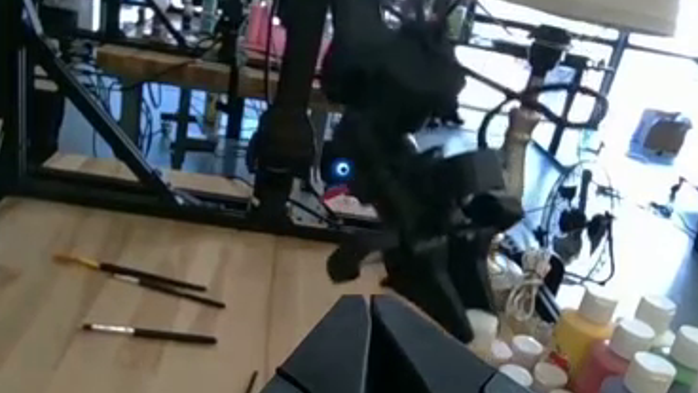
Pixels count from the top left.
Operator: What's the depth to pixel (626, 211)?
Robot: 159.9 inches.
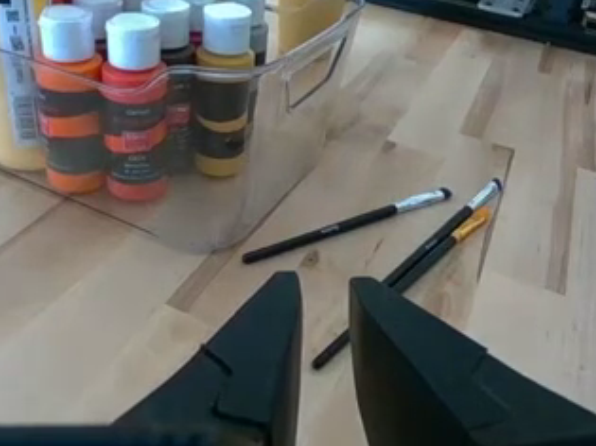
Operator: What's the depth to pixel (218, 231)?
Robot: 12.7 inches.
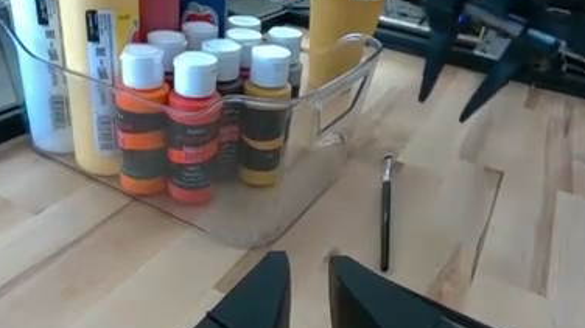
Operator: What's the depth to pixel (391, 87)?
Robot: 24.5 inches.
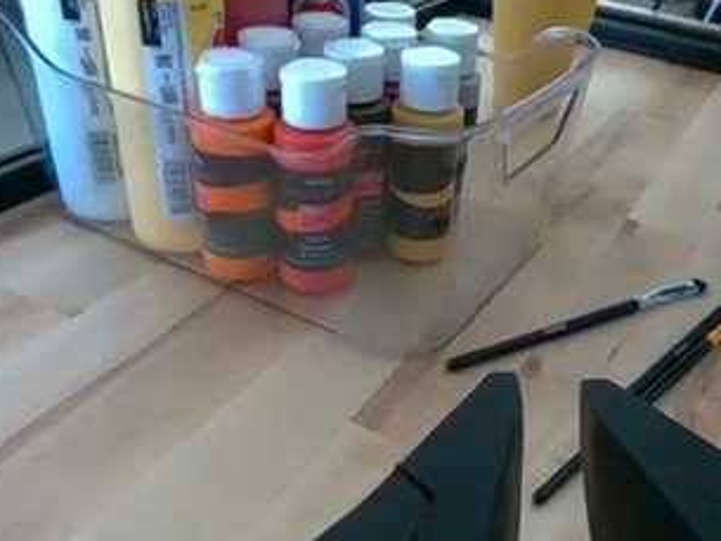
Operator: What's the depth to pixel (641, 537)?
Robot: 2.9 inches.
